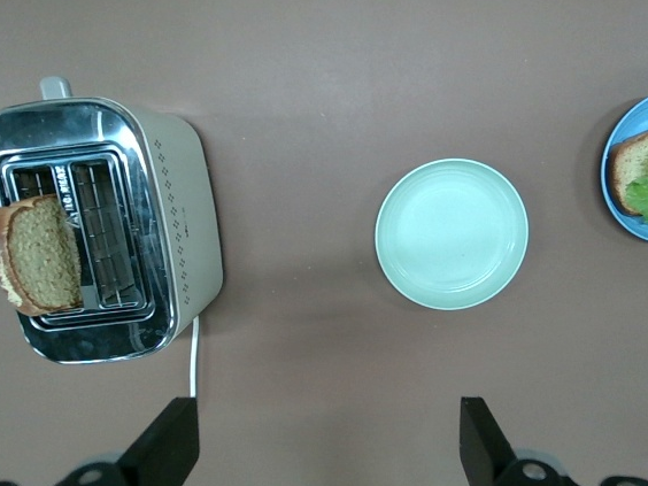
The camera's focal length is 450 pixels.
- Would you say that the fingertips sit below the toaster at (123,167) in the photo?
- Yes.
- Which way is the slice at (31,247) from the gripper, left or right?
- Left.
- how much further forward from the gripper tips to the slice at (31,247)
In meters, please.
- 0.226 m.
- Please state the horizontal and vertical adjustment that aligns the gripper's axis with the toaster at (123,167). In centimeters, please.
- 20.2 cm to the left; 10.5 cm up.
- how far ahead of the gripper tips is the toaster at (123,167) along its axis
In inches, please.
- 9.6 in.
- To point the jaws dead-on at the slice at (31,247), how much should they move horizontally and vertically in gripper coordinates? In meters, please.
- 0.277 m to the left; 0.034 m up.
